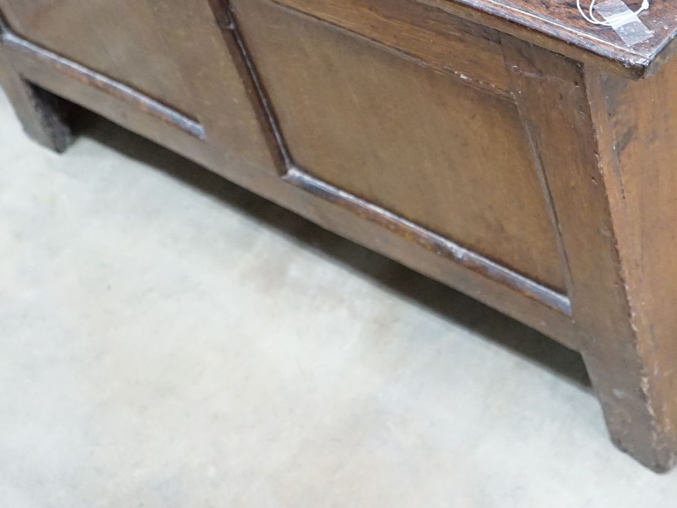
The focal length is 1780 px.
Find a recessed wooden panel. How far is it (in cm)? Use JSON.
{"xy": [401, 137], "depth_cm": 157.3}
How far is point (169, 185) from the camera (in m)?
2.056
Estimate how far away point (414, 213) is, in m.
1.659
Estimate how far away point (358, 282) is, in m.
1.887
